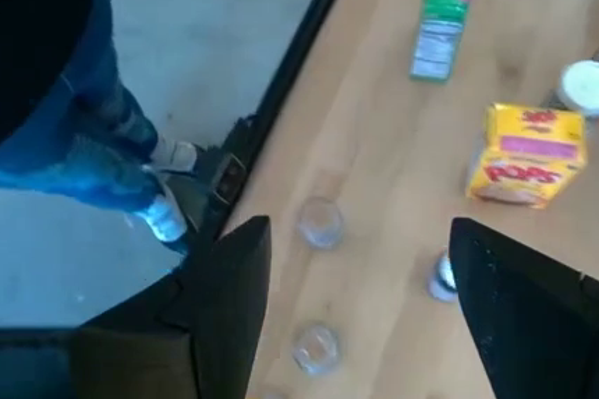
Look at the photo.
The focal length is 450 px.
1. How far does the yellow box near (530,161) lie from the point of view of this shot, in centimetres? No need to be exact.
Approximately 35 centimetres.
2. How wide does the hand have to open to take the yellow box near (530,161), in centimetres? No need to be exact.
I'd say 7 centimetres.
